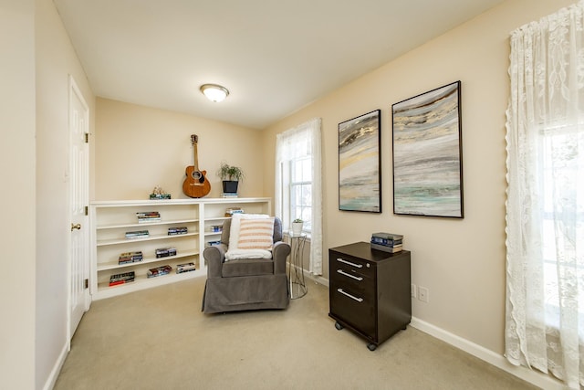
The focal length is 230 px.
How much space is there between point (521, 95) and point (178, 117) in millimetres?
3758

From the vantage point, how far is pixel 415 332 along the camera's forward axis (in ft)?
6.24

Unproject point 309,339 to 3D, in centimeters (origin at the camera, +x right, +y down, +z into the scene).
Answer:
(14, 116, 183)

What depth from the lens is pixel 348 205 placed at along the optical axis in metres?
2.56

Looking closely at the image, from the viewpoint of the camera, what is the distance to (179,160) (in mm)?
3428

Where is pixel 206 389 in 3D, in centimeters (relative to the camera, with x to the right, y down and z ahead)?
(-51, 117, 136)

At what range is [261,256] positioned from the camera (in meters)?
2.36

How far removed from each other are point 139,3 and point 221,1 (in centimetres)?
55

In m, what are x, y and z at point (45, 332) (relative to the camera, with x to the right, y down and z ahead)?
(-1.43, 0.79, 1.31)

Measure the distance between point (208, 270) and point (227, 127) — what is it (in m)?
2.58

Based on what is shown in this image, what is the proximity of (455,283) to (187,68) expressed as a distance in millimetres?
3026

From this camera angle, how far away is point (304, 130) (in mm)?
3182

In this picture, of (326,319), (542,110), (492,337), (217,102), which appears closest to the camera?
(542,110)

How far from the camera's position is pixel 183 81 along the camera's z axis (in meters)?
2.49

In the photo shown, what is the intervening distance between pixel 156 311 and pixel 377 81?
126 inches

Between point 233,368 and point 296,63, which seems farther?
point 296,63

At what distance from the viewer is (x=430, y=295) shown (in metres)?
1.87

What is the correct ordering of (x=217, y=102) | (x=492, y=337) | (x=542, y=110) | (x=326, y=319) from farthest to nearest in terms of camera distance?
1. (x=217, y=102)
2. (x=326, y=319)
3. (x=492, y=337)
4. (x=542, y=110)

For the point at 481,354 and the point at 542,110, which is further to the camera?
the point at 481,354

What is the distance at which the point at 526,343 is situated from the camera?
1.37 m

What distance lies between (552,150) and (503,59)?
0.68 m

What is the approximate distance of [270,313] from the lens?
7.27 feet

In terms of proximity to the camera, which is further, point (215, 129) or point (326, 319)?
point (215, 129)
